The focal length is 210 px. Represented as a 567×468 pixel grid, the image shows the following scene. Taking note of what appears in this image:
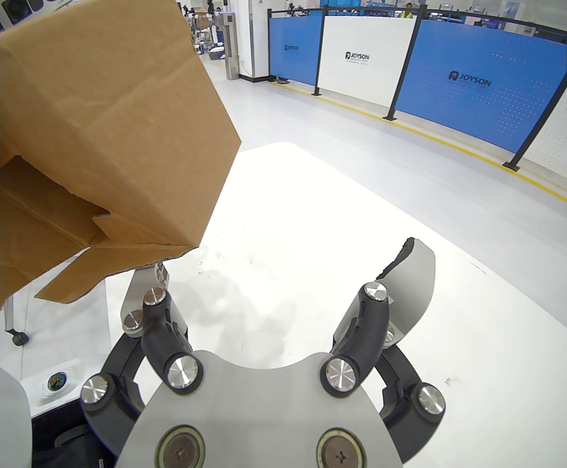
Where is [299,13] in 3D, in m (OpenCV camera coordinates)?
(0.496, -3.617, 3.228)

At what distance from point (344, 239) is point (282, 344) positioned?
0.227m

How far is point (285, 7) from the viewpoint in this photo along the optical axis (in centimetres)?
330.8

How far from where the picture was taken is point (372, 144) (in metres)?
2.105

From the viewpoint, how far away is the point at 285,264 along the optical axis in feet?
1.253

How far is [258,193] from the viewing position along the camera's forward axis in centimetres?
52.9

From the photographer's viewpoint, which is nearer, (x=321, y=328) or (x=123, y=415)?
(x=123, y=415)

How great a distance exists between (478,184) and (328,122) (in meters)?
1.651

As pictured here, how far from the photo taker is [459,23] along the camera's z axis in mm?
1646

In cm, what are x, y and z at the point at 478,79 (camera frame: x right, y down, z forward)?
(194.4, -143.3, 173.1)

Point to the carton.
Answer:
[115, 124]

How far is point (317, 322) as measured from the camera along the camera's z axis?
12.15 inches

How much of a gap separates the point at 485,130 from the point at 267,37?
11.981 feet

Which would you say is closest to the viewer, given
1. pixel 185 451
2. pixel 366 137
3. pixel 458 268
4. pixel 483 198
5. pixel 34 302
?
pixel 185 451

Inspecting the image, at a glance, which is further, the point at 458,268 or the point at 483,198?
the point at 483,198

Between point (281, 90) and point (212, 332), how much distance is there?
13.990ft

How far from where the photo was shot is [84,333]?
94.8cm

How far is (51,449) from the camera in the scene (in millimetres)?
489
